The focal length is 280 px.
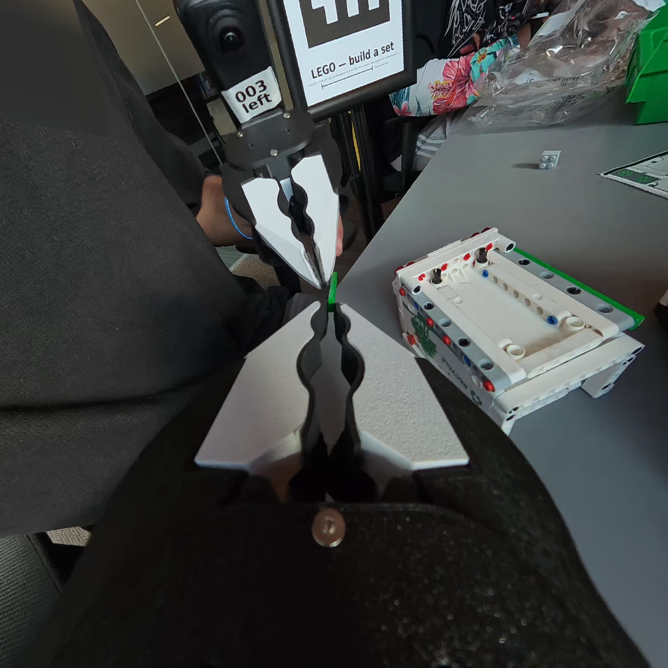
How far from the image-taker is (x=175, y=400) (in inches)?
11.33

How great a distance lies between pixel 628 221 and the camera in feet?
0.79

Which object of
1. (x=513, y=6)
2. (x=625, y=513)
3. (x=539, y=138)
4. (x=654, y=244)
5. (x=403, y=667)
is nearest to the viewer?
(x=403, y=667)

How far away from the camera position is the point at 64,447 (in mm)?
209

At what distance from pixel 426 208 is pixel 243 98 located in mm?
231

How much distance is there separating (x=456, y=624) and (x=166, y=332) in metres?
0.30

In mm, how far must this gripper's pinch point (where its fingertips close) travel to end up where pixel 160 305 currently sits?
205

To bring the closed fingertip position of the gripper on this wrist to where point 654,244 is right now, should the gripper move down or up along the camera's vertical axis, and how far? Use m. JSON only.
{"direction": "up", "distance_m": 0.055}

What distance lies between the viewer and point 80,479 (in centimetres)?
22.2

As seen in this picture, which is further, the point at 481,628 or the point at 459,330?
the point at 459,330

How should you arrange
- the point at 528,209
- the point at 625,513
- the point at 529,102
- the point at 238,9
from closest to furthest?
the point at 625,513
the point at 238,9
the point at 528,209
the point at 529,102

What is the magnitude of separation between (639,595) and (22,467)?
0.35 m

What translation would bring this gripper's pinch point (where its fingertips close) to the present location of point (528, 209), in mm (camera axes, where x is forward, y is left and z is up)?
(139, -203, 114)

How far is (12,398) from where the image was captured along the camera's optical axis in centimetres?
19.2

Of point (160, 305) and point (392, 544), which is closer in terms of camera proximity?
point (392, 544)

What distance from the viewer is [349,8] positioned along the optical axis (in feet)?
1.41

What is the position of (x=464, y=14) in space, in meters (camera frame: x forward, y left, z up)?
(0.712, -0.332, 0.811)

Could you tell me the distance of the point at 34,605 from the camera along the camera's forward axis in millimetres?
213

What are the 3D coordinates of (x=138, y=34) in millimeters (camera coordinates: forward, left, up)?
(1341, 936, 1433)

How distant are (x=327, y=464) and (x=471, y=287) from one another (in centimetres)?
14.0

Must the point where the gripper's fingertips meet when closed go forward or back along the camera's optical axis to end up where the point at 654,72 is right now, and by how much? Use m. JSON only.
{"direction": "forward", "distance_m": 0.149}

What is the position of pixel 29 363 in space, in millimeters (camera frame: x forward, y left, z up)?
(196, 213, -21)

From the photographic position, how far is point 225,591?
0.139 feet

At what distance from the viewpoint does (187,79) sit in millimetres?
1561

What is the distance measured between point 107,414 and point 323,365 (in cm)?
18.3

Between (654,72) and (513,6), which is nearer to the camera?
(654,72)

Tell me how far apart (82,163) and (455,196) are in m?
0.37
